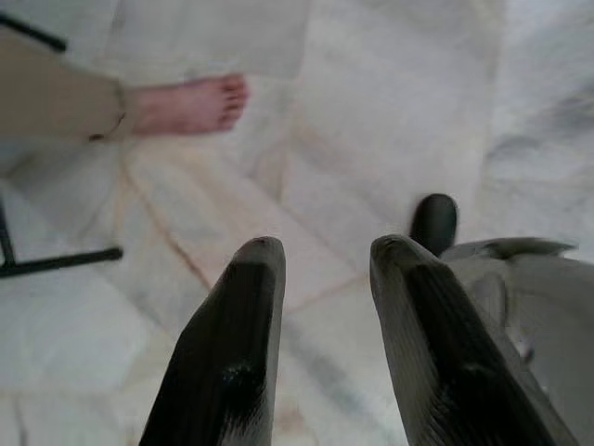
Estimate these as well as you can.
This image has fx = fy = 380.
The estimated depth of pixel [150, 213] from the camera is 27.9 in.
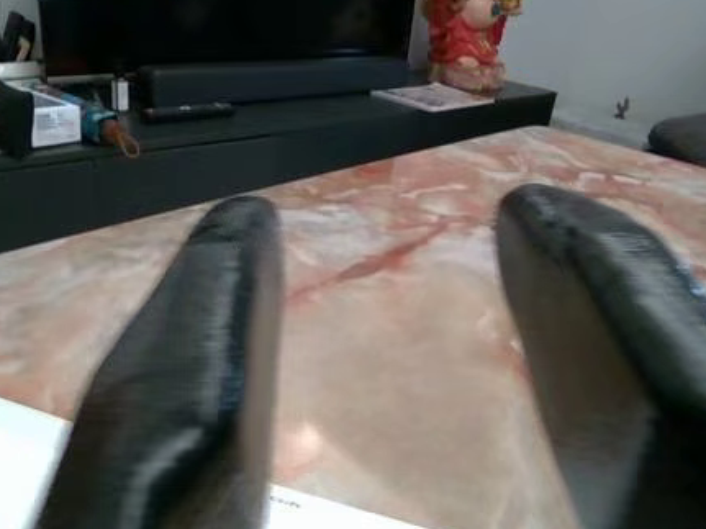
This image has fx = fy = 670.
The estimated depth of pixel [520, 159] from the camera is 27.7 in.
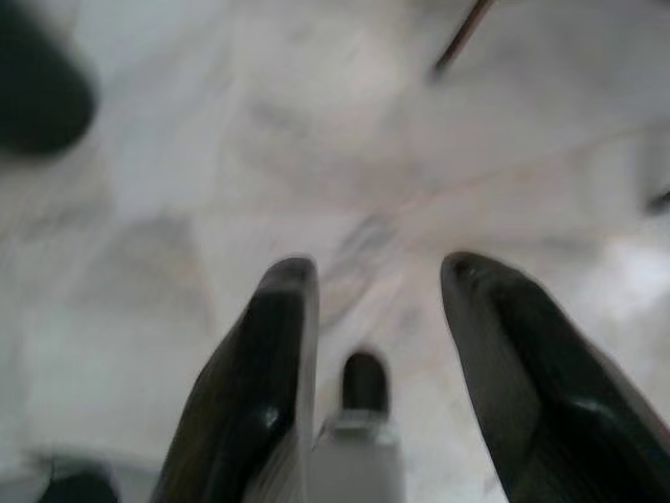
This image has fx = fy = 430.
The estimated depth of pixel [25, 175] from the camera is 32.3 in.
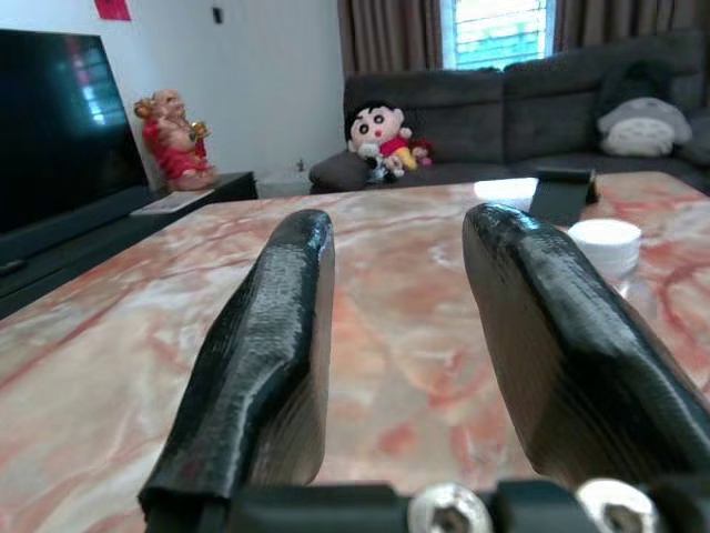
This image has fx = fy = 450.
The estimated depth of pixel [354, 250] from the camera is 23.5 in.
